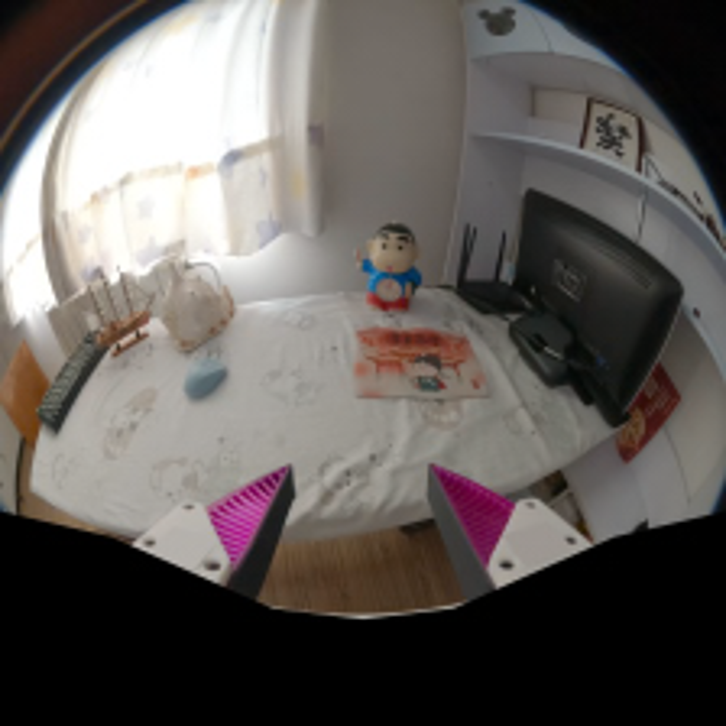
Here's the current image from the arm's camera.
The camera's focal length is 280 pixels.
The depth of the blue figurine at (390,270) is 62.2 centimetres.
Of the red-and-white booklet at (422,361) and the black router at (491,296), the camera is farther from the black router.
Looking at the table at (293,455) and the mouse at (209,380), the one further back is the mouse.
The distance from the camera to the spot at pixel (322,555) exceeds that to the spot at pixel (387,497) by 55.2 centimetres.
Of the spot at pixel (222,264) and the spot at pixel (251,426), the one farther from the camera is the spot at pixel (222,264).
